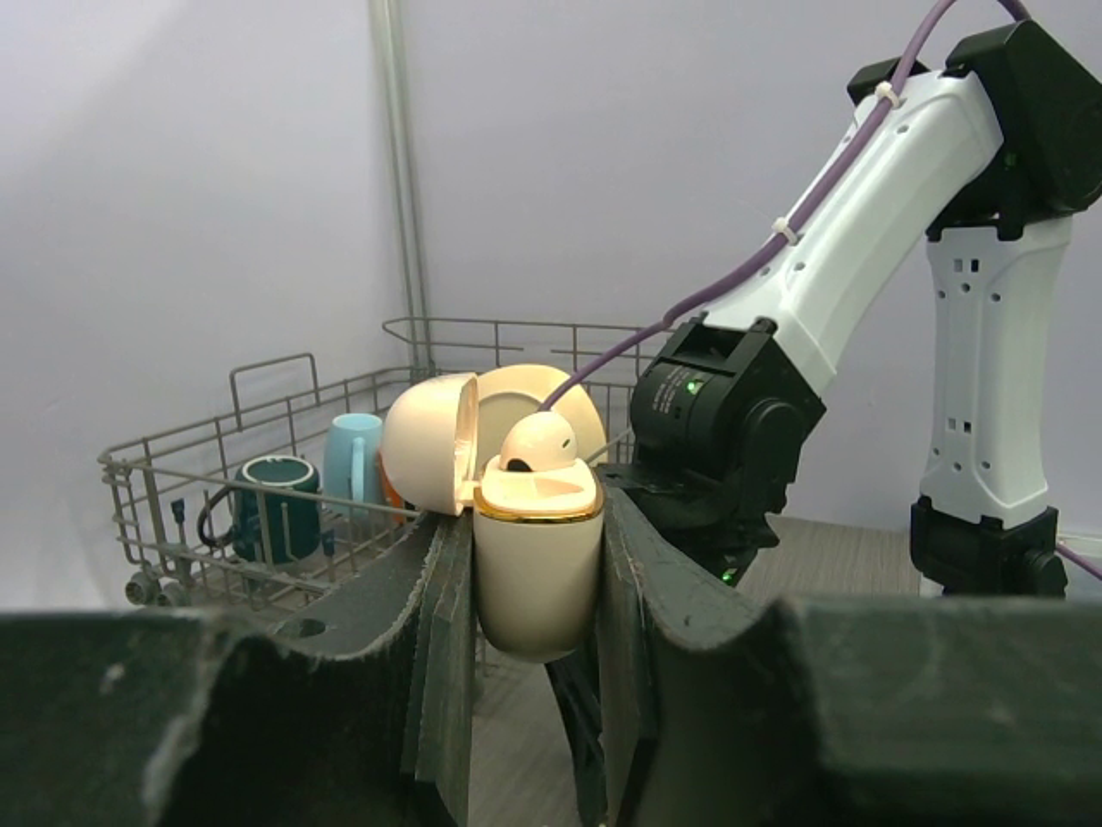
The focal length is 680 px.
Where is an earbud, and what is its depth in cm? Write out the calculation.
Position in the image: (541, 443)
Endpoints: (503, 441), (575, 441)
Span in the image = 575 - 503 = 72 px
True span ≈ 1.5 cm
Depth = focal length · true span / span in the image = 680 · 1.5 / 72 = 14.2 cm
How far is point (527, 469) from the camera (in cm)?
13.4
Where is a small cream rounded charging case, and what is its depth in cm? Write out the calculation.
Position in the image: (538, 517)
Endpoints: (430, 380), (587, 631)
Span in the image = √((587 - 430)² + (631 - 380)²) = 296 px
True span ≈ 5.5 cm
Depth = focal length · true span / span in the image = 680 · 5.5 / 296 = 12.6 cm
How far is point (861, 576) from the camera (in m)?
0.66
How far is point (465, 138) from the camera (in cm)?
93.9
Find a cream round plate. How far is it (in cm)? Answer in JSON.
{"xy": [510, 391], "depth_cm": 68.7}
